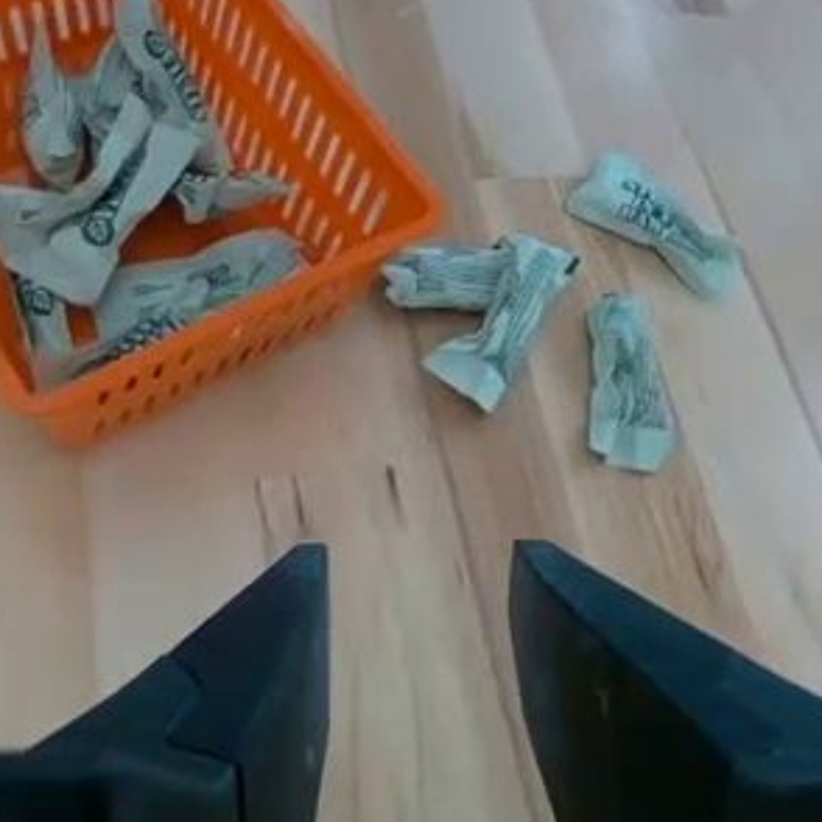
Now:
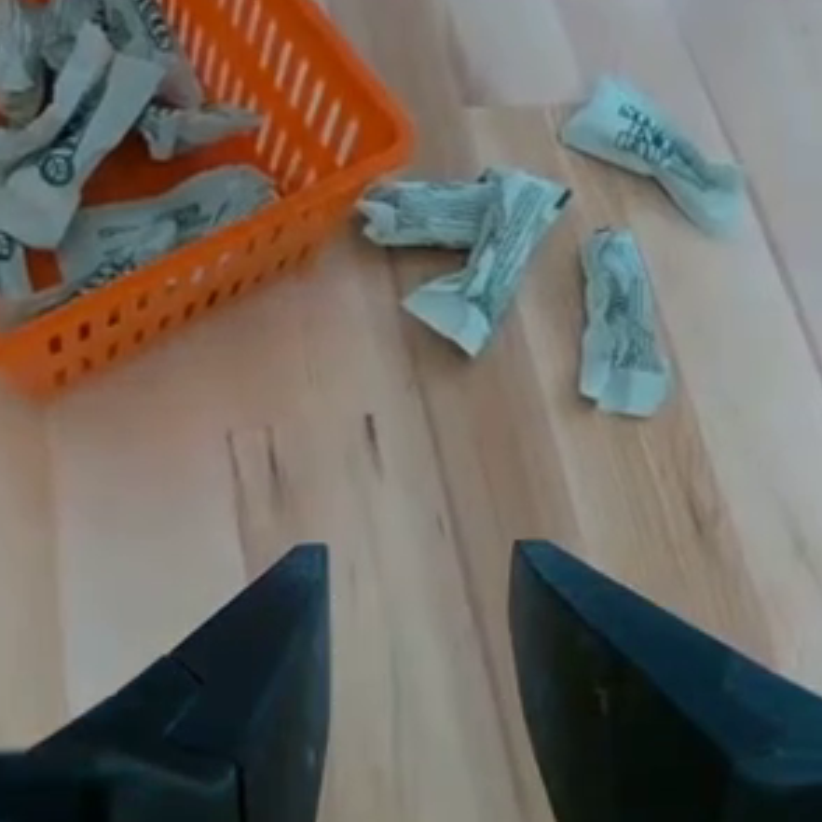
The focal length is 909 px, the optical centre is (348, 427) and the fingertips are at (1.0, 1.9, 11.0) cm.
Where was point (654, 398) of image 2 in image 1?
[658, 454]
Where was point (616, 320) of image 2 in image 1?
[622, 379]
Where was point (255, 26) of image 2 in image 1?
[289, 101]
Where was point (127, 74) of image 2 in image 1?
[164, 142]
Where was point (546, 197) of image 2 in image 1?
[557, 263]
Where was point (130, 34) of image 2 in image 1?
[165, 105]
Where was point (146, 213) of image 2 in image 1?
[179, 273]
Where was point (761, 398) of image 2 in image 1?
[759, 455]
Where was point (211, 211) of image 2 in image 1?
[241, 272]
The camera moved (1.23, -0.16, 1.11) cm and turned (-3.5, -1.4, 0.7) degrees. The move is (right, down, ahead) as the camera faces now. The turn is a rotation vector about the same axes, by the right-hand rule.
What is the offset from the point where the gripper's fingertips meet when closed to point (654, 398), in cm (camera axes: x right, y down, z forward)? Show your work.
Same point in image 1: (658, 454)
Lens distortion: small
Corrected for the turn = (658, 454) rotated by (3.5, 1.4, -0.7) degrees = (683, 394)
Parallax in x = 683 - 654 = 29 px
Pixels from centre = 683 - 348 = 335 px
Depth = (focal length * move right - pixels from centre * move ahead) / parallax = (909 * 1.23 - 335 * 1.11) / 29 = (1118.07 - 371.85) / 29 = 746.22 / 29 = 25.7 cm
Right of the camera = (x - centre x) * depth / focal length = (654 - 348) * 25.7 / 909 = 8.7 cm
Down from the camera = (y - centre y) * depth / focal length = (398 - 427) * 25.7 / 909 = -0.8 cm
Offset = (right, down, depth) - fingertips = (8.7, -0.8, 25.7) - (1.0, 1.9, 11.0) = (7.7, -2.7, 14.7) cm
Between the fingers? no
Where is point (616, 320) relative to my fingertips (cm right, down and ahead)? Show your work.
Same point in image 1: (622, 379)
Lens distortion: small
Corrected for the turn = (622, 379) rotated by (3.5, 1.4, -0.7) degrees = (647, 319)
Parallax in x = 647 - 616 = 31 px
Pixels from centre = 647 - 348 = 299 px
Depth = (focal length * move right - pixels from centre * move ahead) / parallax = (909 * 1.23 - 299 * 1.11) / 31 = (1118.07 - 331.89) / 31 = 786.18 / 31 = 25.4 cm
Right of the camera = (x - centre x) * depth / focal length = (616 - 348) * 25.4 / 909 = 7.5 cm
Down from the camera = (y - centre y) * depth / focal length = (320 - 427) * 25.4 / 909 = -3.0 cm
Offset = (right, down, depth) - fingertips = (7.5, -3.0, 25.4) - (1.0, 1.9, 11.0) = (6.5, -4.9, 14.4) cm
Between the fingers? no
